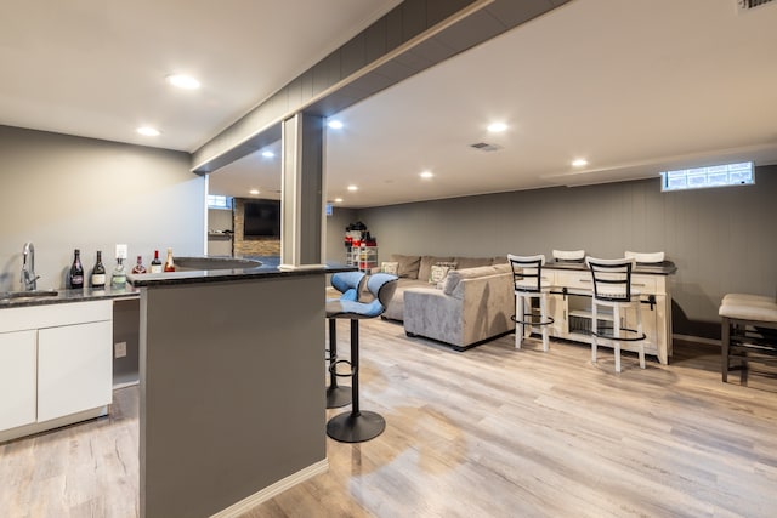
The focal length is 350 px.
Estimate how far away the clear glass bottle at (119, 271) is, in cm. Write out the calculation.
Opposite edges: (118, 257), (118, 288)
Real span: about 27.5 cm
Span in the image = 288 - 257 = 31 px
Depth = focal length * real span / span in the image = 350 * 27.5 / 31 = 310.5 cm
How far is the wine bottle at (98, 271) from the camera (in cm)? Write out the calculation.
Opposite edges: (101, 251), (97, 287)
Real span: about 31.7 cm
Span in the image = sqrt((101 - 97)^2 + (287 - 251)^2) = 36 px
Depth = focal length * real span / span in the image = 350 * 31.7 / 36 = 308.2 cm
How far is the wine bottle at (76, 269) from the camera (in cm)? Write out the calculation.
Opposite edges: (76, 248), (76, 289)
Real span: about 33.8 cm
Span in the image = 289 - 248 = 41 px
Depth = focal length * real span / span in the image = 350 * 33.8 / 41 = 288.5 cm
